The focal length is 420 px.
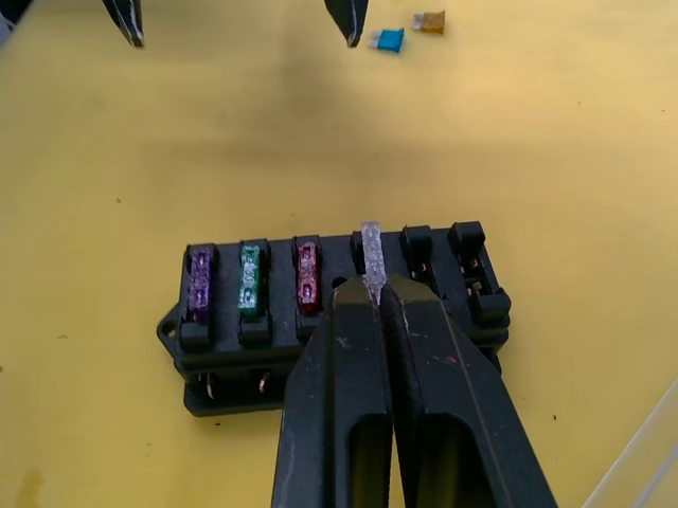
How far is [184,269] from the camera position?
0.125 metres

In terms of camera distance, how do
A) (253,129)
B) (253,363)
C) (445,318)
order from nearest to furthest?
(445,318), (253,363), (253,129)

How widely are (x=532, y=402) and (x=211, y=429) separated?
0.100 meters

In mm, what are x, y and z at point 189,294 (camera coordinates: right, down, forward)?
(-43, 12, 117)

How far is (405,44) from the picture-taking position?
22.7cm

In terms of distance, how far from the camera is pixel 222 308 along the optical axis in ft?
0.394

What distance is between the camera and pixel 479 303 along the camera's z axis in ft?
0.377

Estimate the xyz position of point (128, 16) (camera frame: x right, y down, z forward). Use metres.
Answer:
(-0.067, -0.074, 0.130)

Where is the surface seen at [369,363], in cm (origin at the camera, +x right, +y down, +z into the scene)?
(0.5, 1.8, 6.4)

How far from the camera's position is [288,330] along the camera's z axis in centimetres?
11.7

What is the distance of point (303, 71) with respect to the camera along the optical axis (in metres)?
0.212

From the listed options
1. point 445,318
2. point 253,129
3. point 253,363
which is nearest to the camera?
point 445,318

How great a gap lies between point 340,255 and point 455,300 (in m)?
0.036

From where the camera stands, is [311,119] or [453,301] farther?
[311,119]

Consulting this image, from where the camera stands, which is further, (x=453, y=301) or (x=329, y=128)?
(x=329, y=128)

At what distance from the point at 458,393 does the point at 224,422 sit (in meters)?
0.091

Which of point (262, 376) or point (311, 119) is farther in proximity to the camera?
point (311, 119)

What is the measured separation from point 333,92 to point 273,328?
0.133 m

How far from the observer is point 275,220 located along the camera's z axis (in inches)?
6.40

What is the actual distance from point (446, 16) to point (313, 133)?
0.126 metres

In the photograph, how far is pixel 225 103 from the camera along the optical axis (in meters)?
0.198

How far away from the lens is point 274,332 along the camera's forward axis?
117mm

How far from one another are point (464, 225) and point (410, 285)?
44 mm
